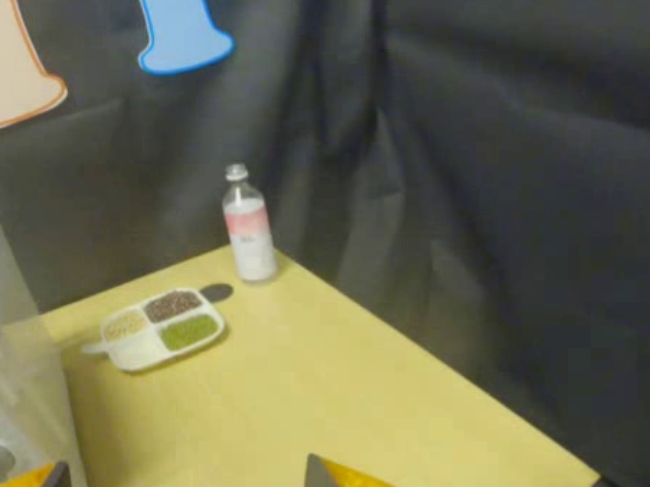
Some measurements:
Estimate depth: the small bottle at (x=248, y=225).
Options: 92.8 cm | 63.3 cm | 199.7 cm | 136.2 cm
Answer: 63.3 cm
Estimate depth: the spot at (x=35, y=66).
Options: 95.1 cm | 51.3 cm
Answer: 51.3 cm
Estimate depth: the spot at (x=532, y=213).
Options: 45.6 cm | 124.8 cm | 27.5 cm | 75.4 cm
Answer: 75.4 cm
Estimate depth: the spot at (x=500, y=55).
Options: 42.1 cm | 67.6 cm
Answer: 67.6 cm
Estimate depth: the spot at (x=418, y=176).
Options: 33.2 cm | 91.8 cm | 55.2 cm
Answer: 91.8 cm
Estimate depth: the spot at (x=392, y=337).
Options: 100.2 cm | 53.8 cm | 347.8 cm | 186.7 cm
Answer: 53.8 cm
